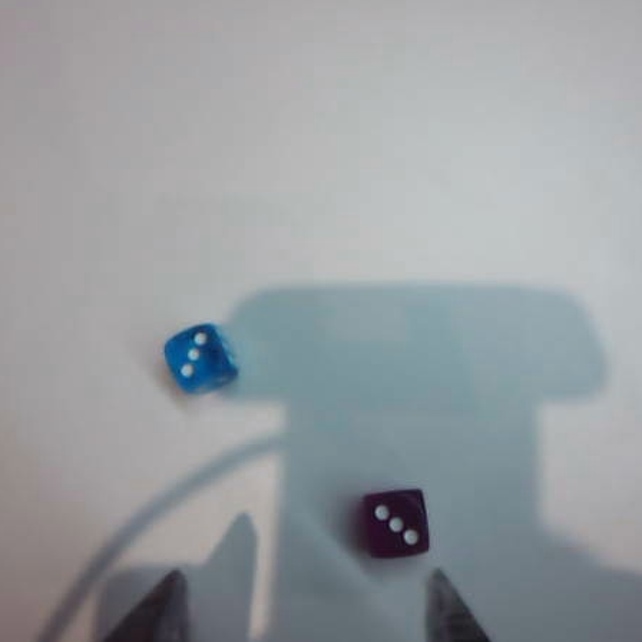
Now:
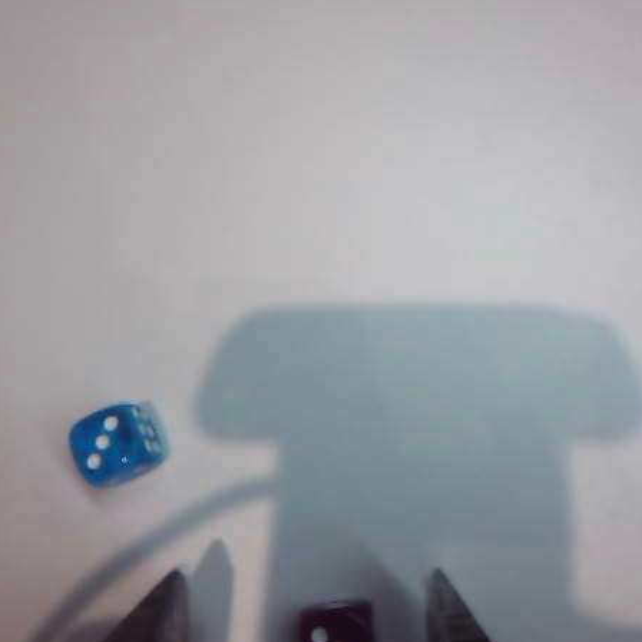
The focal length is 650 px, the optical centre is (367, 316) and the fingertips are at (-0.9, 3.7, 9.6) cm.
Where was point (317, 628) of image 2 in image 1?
[379, 506]
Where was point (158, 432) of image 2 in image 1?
[234, 351]
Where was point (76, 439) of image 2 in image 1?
[171, 349]
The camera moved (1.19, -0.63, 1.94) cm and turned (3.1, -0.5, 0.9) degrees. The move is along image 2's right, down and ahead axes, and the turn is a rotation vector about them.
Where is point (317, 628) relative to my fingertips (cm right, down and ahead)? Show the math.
Match in image 1: (379, 506)
Lens distortion: small
Without the rotation = (379, 506) rotated by (-3.1, 0.5, -0.9) degrees = (388, 545)
Parallax in y = 545 − 628 = -83 px
Pixels from centre = 545 − 316 = 229 px
Depth = (focal length × move down − pixels from centre × move ahead) / parallax = (650 × (-0.63) − 229 × 1.94) / (-83) = (-409.5 − 444.26) / (-83) = -853.76 / (-83) = 10.3 cm
Right of the camera = (x − centre x) × depth / focal length = (317 − 367) × 10.3 / 650 = -0.8 cm
Down from the camera = (y − centre y) × depth / focal length = (628 − 316) × 10.3 / 650 = 4.9 cm
From the fingertips = (right, down, depth) − fingertips = (-0.8, 4.9, 10.3) − (-0.9, 3.7, 9.6) = (0.1, 1.2, 0.7) cm
If I closed now, would that point be between the fingertips? maybe
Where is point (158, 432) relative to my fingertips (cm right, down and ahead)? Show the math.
Match in image 1: (234, 351)
Lens distortion: small
Without the rotation = (234, 351) rotated by (-3.1, 0.5, -0.9) degrees = (240, 388)
Parallax in x = 240 − 158 = 82 px
Pixels from centre = 240 − 367 = -127 px
Depth = (focal length × move right − pixels from centre × move ahead) / parallax = (650 × 1.19 − (-127) × 1.94) / 82 = (773.5 − (-246.38)) / 82 = 1019.88 / 82 = 12.4 cm
Right of the camera = (x − centre x) × depth / focal length = (158 − 367) × 12.4 / 650 = -4.0 cm
Down from the camera = (y − centre y) × depth / focal length = (432 − 316) × 12.4 / 650 = 2.2 cm
From the fingertips = (right, down, depth) − fingertips = (-4.0, 2.2, 12.4) − (-0.9, 3.7, 9.6) = (-3.1, -1.5, 2.8) cm
If I closed now, would that point be between the fingertips? no
